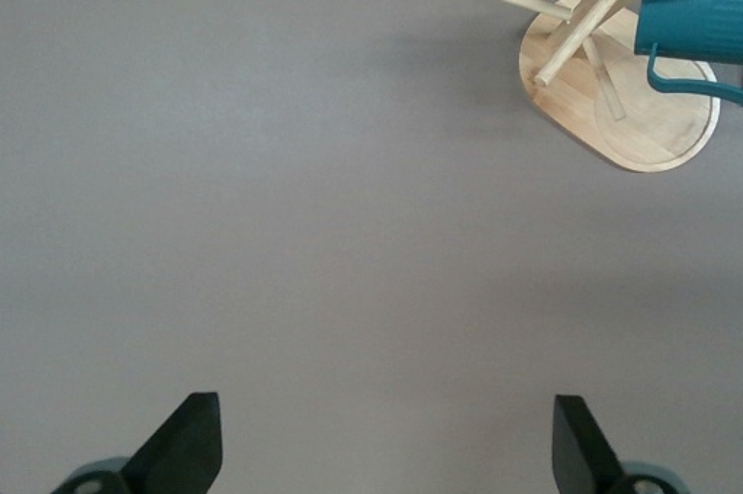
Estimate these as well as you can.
**Which border of the image, left or right, is nearer to the handle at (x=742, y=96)?**
Right

**From the middle of the image, which direction, left or right, should a sideways sweep go so that it meets the handle on its way to the border?**
Right

